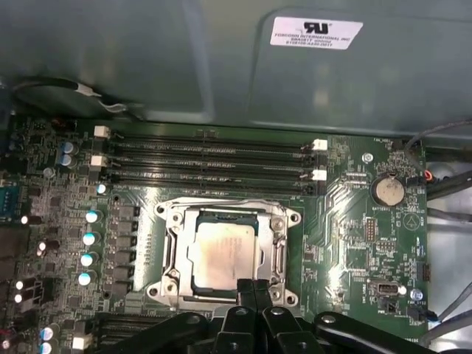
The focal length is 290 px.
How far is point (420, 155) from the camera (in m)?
0.21
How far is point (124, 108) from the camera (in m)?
0.20
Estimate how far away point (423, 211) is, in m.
0.21
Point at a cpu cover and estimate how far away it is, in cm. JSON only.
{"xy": [175, 251], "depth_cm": 19.8}
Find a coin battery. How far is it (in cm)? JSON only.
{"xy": [385, 189], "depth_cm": 20.4}
